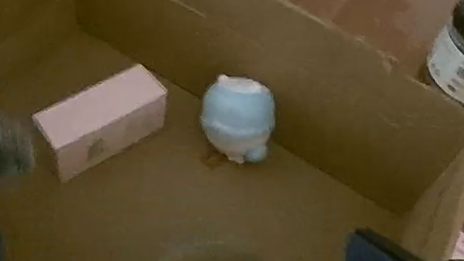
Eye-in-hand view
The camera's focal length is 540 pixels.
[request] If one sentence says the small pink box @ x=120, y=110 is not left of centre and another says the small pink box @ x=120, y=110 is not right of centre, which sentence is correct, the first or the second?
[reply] The second.
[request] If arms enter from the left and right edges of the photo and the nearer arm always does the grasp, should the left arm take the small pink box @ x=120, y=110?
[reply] Yes.
